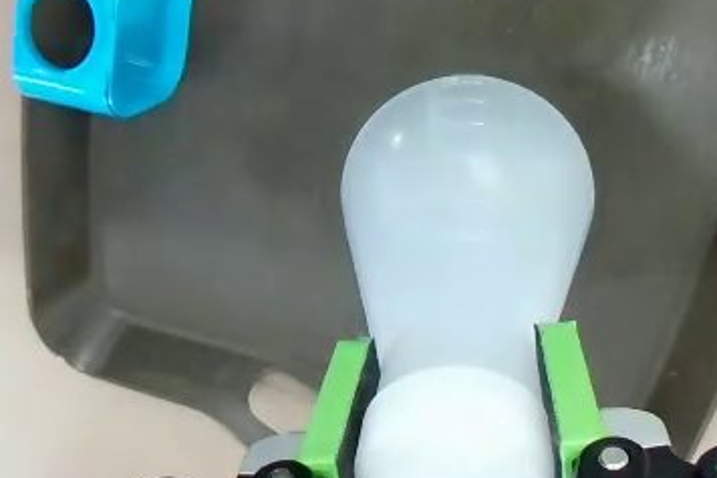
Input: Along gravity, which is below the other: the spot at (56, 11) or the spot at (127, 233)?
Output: the spot at (127, 233)
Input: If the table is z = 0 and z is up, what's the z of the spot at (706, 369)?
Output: 2.2 cm
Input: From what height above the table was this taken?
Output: 26.0 cm
